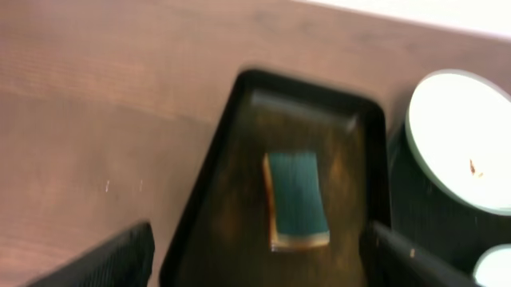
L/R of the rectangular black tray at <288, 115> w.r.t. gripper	Right.
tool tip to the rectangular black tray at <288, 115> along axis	25.5 cm.
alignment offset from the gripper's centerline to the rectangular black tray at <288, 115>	4.1 cm right, then 4.5 cm down.
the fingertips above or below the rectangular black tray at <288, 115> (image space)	Below.
